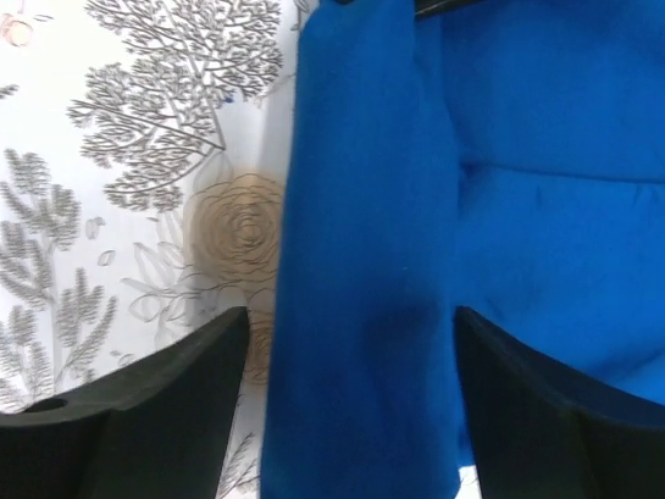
Along the camera's viewing axis, the surface at x=475, y=131 is 169 millimeters out.
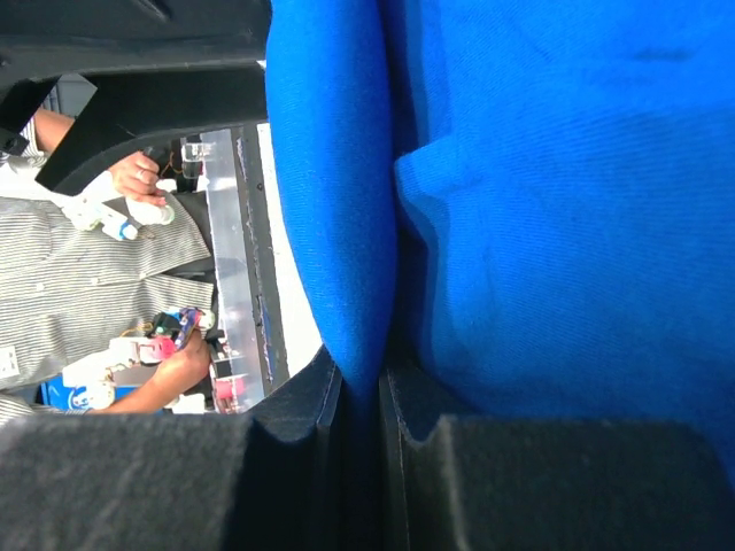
Along the camera's viewing axis, the surface at x=685, y=296 is 60 millimeters out.
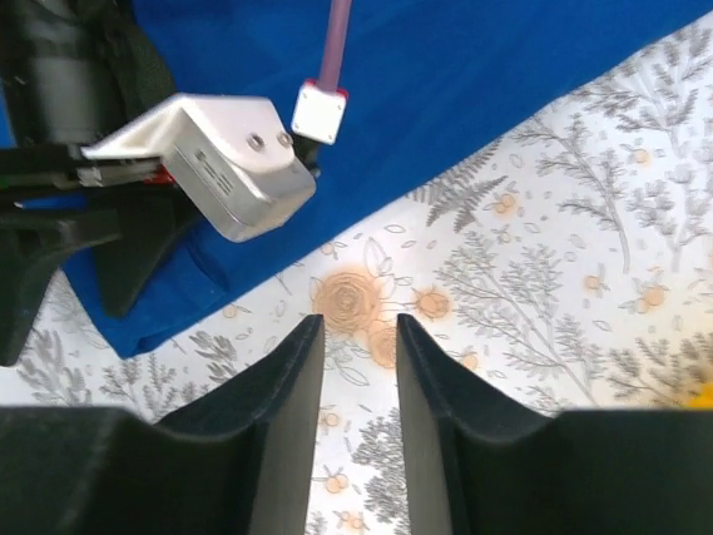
Along the camera's viewing axis, the surface at x=518, y=280 is 323 millimeters out.
